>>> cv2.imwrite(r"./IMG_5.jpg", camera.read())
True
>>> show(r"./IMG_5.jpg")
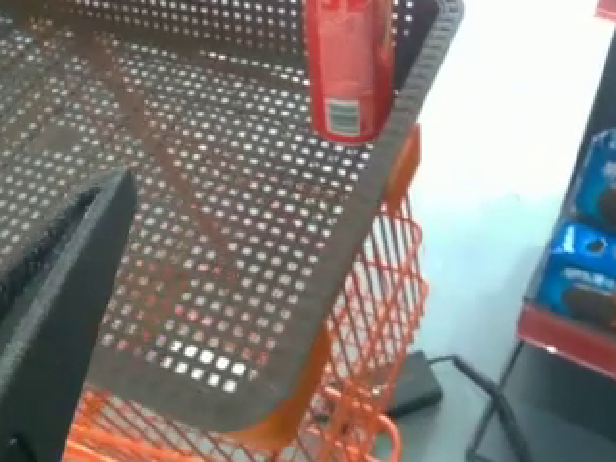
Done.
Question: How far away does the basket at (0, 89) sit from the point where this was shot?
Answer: Estimated at 569 millimetres.

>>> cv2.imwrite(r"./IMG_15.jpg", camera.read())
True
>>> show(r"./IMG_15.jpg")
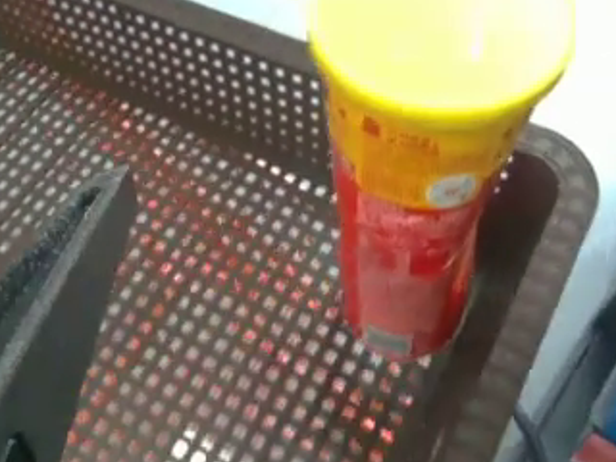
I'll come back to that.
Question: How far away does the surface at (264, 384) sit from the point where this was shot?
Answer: Around 352 millimetres.

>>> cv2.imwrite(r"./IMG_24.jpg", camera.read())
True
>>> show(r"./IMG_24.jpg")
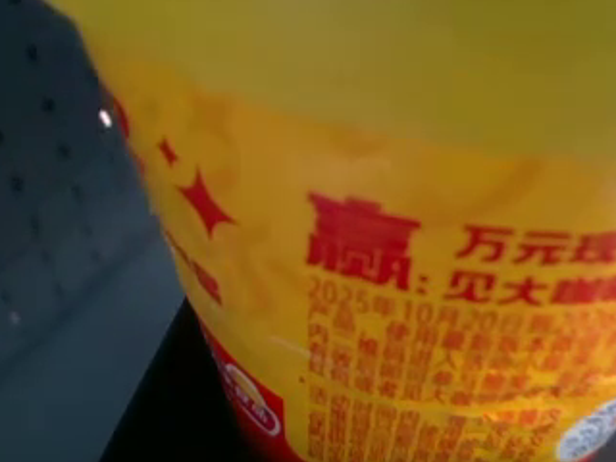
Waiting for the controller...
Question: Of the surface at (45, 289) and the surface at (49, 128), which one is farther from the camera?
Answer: That's the surface at (45, 289).

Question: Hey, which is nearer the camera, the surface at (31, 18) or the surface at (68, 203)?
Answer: the surface at (31, 18)

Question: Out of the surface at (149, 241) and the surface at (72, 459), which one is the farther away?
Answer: The surface at (149, 241), I'd say.

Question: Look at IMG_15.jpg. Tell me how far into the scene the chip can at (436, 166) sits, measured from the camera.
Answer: 181 millimetres from the camera.

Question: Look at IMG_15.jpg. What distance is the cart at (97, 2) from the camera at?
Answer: Somewhere near 395 millimetres.

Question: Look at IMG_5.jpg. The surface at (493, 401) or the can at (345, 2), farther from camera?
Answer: That would be the surface at (493, 401).

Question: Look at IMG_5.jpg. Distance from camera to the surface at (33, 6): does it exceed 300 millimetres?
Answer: Yes

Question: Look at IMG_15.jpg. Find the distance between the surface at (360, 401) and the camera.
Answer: 343 millimetres, roughly.

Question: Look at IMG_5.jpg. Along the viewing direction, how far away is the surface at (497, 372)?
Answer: It's roughly 1106 millimetres from the lens.

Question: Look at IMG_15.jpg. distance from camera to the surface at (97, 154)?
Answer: That's 436 millimetres.

